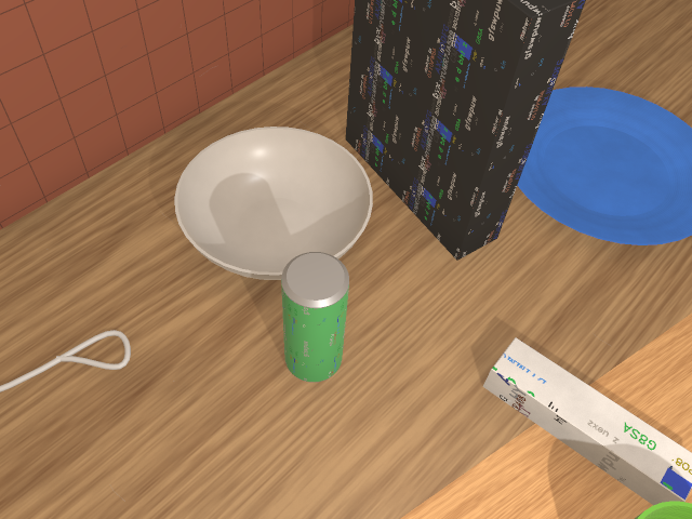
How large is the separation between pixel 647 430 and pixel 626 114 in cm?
43.5

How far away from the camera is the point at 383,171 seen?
2.502 ft

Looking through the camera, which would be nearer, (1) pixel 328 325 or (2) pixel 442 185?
(1) pixel 328 325

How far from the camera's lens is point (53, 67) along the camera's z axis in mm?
637

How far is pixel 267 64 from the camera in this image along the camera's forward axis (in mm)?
862

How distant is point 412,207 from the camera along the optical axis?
0.741 meters

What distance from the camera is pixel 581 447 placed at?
0.583 metres

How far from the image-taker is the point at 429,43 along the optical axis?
1.935ft

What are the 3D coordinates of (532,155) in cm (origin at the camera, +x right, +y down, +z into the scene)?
(21.8, -12.2, 79.7)

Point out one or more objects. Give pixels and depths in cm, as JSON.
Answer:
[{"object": "plate", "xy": [612, 167], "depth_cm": 79.9}, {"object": "can", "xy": [314, 315], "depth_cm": 52.3}, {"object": "bowl", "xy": [273, 200], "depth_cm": 74.2}]

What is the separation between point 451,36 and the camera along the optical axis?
22.08 inches

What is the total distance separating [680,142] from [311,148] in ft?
1.457

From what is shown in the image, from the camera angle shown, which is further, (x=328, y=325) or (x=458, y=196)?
(x=458, y=196)

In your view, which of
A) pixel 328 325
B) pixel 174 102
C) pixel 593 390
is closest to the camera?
pixel 328 325

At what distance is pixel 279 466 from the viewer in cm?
57.3

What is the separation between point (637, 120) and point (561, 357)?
36.0cm

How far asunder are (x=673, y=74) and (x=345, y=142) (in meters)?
0.466

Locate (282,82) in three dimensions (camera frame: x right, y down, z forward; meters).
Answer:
(-0.080, -0.224, 0.865)
